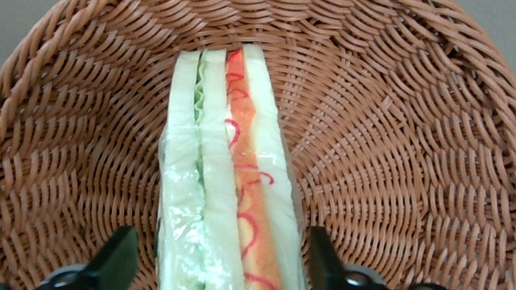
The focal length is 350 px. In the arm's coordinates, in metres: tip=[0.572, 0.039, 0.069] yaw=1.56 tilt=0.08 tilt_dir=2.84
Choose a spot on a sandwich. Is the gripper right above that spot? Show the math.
Sandwich: pixel (231, 201)
Going straight down, the gripper lands at: (225, 237)
Offset right in the image ~ 0.004 m
Offset up in the image ~ 0.026 m
Image right, in the arm's axes = (cos(yaw), sin(yaw)) = (cos(1.56), sin(1.56)) = (0.011, 1.000)
Image up, in the arm's axes = (-sin(yaw), cos(yaw)) = (-1.000, 0.011)
Move = offset right * image right + offset up * image up = 0.004 * (0.011, 1.000) + 0.026 * (-1.000, 0.011) = (-0.026, 0.004) m
Target = tip + move = (0.572, 0.039) + (-0.026, 0.004) = (0.546, 0.043) m
Distance to move = sqrt((-0.026)**2 + 0.004**2) = 0.026 m
Lined up (within 0.02 m)? 0.026 >= 0.02, so no
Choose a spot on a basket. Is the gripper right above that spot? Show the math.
Basket: pixel (413, 129)
Going straight down, the gripper lands at: (225, 237)
Offset right in the image ~ 0.115 m
Offset up in the image ~ 0.043 m
Image right, in the arm's axes = (cos(yaw), sin(yaw)) = (cos(1.56), sin(1.56)) = (0.011, 1.000)
Image up, in the arm's axes = (-sin(yaw), cos(yaw)) = (-1.000, 0.011)
Move = offset right * image right + offset up * image up = 0.115 * (0.011, 1.000) + 0.043 * (-1.000, 0.011) = (-0.042, 0.115) m
Target = tip + move = (0.572, 0.039) + (-0.042, 0.115) = (0.530, 0.154) m
Distance to move = sqrt((-0.042)**2 + 0.115**2) = 0.122 m
Lined up (within 0.02 m)? 0.122 >= 0.02, so no
